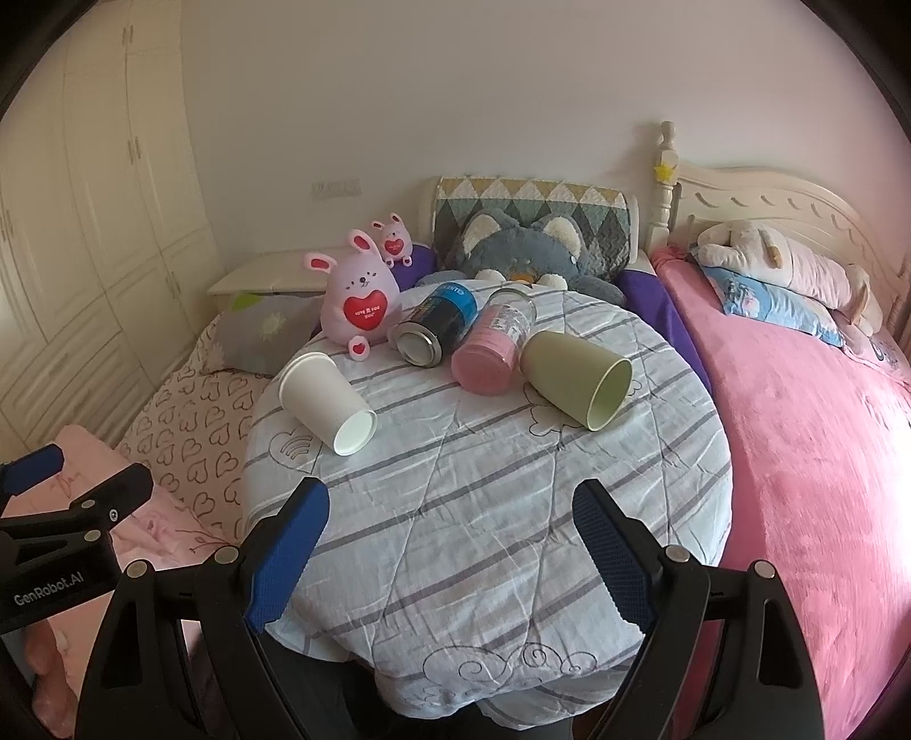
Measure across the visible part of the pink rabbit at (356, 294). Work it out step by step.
Physical span ≈ 10.8 cm
Edge pixels: (320, 314), (393, 276)
Span in the image = sqrt((393 - 320)^2 + (314 - 276)^2) = 82 px
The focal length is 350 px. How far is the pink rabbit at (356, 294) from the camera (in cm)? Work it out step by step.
Distance = focal length * physical span / span in the image = 350 * 10.8 / 82 = 46.1 cm
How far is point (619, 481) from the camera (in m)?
0.282
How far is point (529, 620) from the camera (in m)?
0.206
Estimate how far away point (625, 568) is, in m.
0.074
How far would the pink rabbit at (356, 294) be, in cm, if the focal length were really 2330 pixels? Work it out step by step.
Distance = focal length * physical span / span in the image = 2330 * 10.8 / 82 = 306.9 cm
